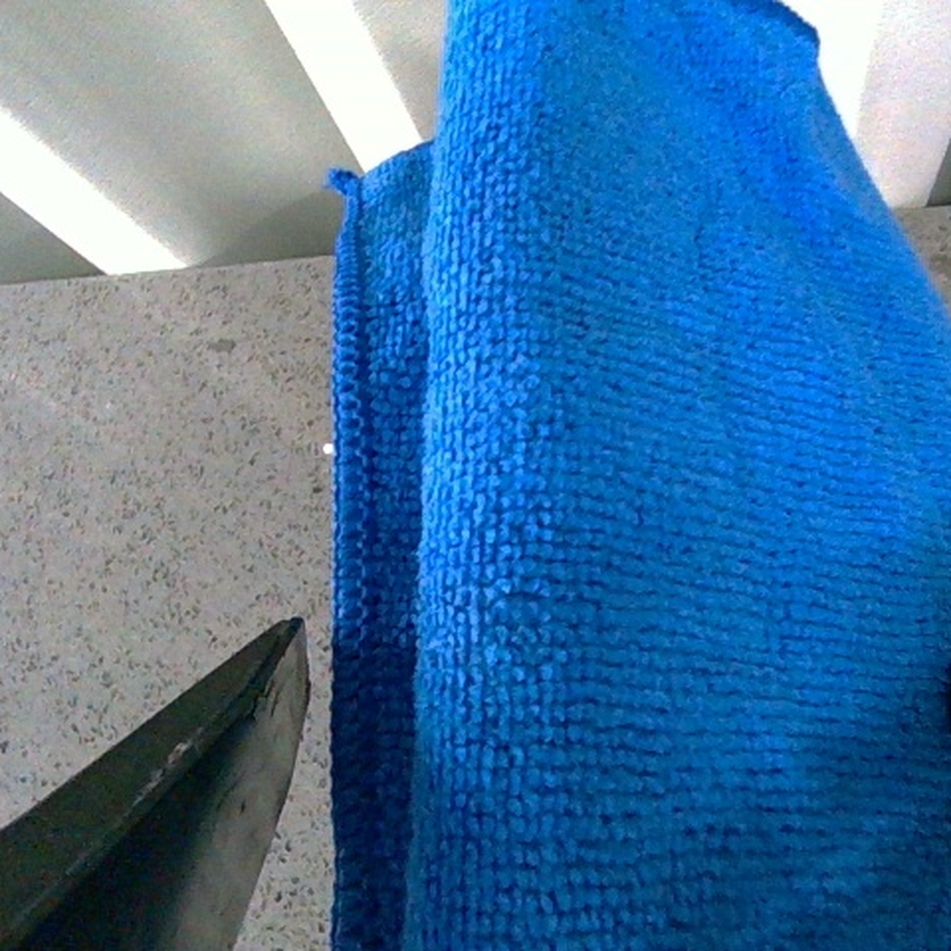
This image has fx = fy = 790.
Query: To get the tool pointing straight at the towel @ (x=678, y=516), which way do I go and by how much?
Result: Right 0.006 m, up 0.021 m.
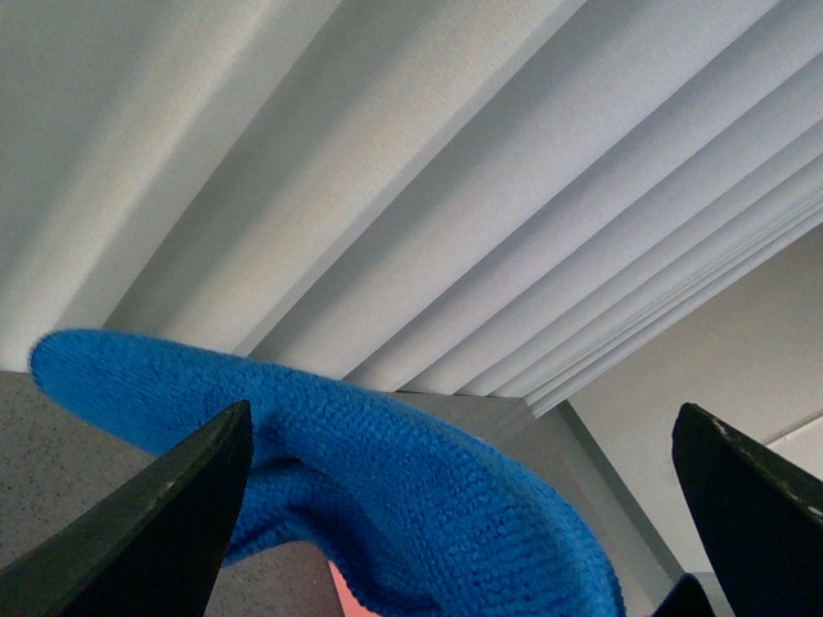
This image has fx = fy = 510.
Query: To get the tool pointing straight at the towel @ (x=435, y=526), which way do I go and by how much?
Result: Left 0.005 m, down 0.008 m.
